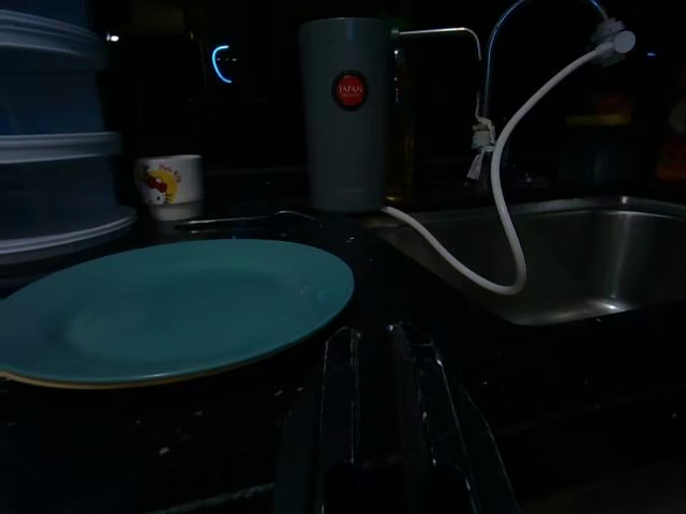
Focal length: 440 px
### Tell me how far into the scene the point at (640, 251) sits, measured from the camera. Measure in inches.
27.5 inches from the camera.

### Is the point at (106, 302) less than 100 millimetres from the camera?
No.

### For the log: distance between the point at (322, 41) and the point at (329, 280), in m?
0.369 metres or so.

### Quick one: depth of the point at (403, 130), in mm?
That's 644 millimetres.

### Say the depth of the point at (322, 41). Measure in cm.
Its depth is about 53.6 centimetres.

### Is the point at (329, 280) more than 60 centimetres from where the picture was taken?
No.

